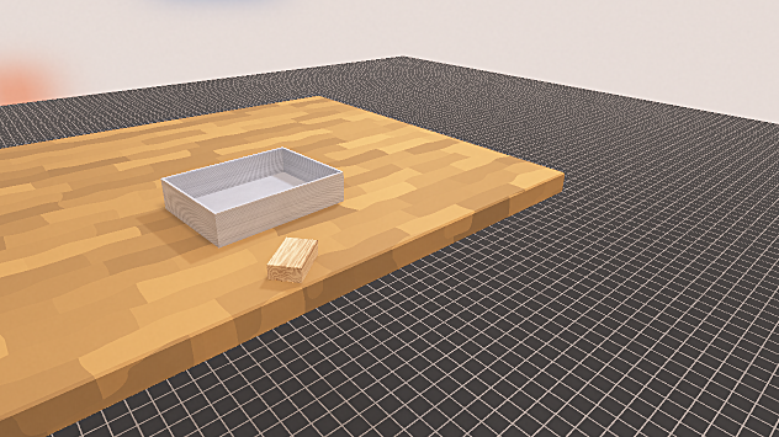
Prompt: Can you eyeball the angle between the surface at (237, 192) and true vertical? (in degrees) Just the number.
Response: 88

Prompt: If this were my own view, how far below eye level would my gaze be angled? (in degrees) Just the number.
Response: 27

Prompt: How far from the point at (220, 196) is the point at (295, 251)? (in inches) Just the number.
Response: 7.2

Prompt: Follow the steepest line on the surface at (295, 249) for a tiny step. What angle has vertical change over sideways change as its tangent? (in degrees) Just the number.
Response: 0

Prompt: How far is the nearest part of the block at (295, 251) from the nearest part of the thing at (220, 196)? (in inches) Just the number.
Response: 2.0

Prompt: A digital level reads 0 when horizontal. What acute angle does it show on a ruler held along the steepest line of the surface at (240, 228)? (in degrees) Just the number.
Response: 90

